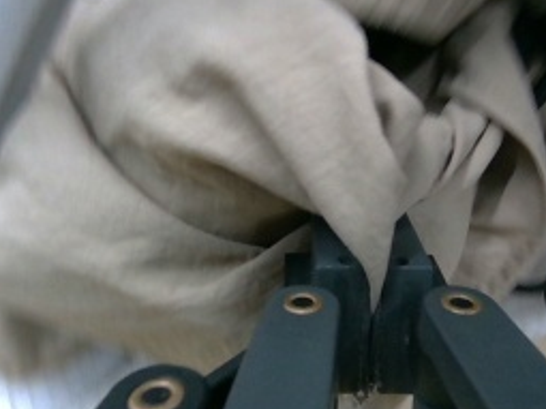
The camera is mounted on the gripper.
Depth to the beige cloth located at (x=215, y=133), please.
Roughly 8.7 cm from the viewpoint.

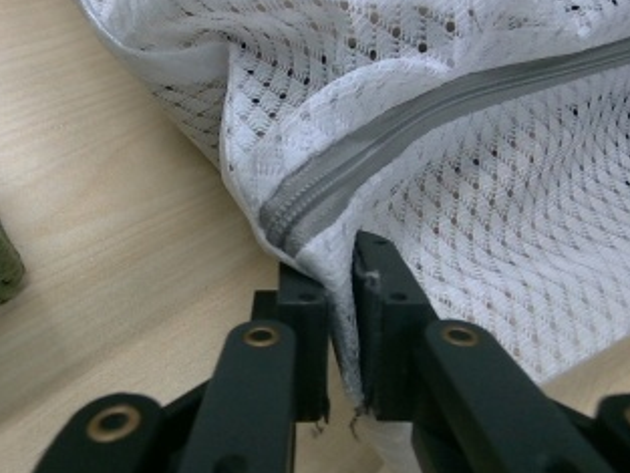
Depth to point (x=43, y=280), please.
Roughly 13.7 cm from the viewpoint.

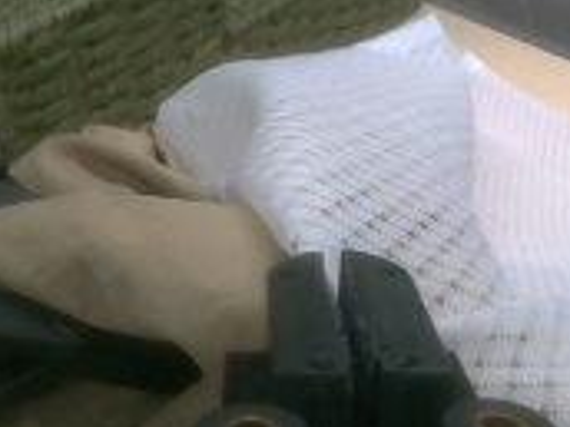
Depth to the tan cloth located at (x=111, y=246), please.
Roughly 12.1 cm from the viewpoint.

